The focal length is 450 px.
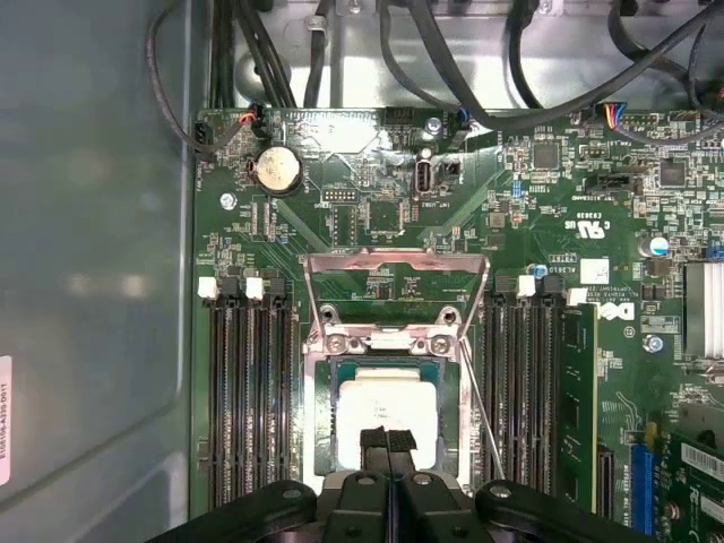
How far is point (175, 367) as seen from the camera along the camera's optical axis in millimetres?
198

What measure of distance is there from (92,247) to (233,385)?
0.09m

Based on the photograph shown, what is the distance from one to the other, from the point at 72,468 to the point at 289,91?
181 mm

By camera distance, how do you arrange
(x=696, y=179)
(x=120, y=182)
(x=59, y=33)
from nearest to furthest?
(x=59, y=33) → (x=120, y=182) → (x=696, y=179)

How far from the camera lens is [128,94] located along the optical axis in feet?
0.51

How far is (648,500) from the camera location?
0.632 ft

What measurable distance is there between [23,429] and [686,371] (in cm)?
25.1

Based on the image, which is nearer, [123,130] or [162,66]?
[123,130]

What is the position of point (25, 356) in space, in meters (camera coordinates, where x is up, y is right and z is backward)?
(-0.020, -0.084, -0.111)

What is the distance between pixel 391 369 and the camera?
0.20m

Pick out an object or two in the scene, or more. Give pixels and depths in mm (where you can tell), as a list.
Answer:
- cpu (382, 402): 197 mm
- motherboard (373, 204): 208 mm
- metal load bracket (397, 260)

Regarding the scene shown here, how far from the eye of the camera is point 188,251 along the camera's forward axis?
205 mm

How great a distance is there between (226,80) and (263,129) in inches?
1.73

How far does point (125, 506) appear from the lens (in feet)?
0.52

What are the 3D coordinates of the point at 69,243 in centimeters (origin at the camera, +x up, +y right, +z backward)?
(1.0, -8.4, -12.7)

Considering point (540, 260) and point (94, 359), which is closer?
point (94, 359)

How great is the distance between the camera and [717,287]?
0.640 ft

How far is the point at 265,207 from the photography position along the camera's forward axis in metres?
0.21
